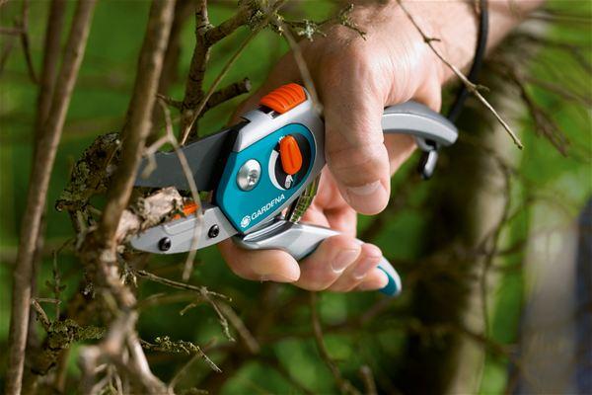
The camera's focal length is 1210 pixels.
Query: Less than 400 mm from the camera: is that where the orange adjustment dial seen at 284,98 is?
Result: Nope
Query: distance between the pruning shears seen at 270,178 and the shears anvil blade seen at 185,233 in millimeters? No need to be exact.
Result: A string stretched from the pruning shears seen at 270,178 to the shears anvil blade seen at 185,233 would measure 85 mm.
Query: camera to the pruning shears seen at 270,178 distance pls
[millimeters] No need to be exact.
Result: Along the camera's viewing axis, the pruning shears seen at 270,178 are 729 mm out.
Query: I'd like the distance from the camera to the shears anvil blade seen at 185,233. [millimeters] No need to be exact.
Result: Judging by eye, the shears anvil blade seen at 185,233 is 664 mm from the camera.
Query: Judge whether the lower handle grip seen at 305,245 lies more than 1300 mm away from the camera.
Result: Nope
Query: Estimate the camera's range to point 253,176. [millimeters] No need to be exact.
Result: Point 253,176 lies at roughly 715 mm from the camera.
Query: What depth would a depth sensor at the camera report for point 419,50 in millimeters? No need to be exact.
Result: Looking through the camera, point 419,50 is about 854 mm away.
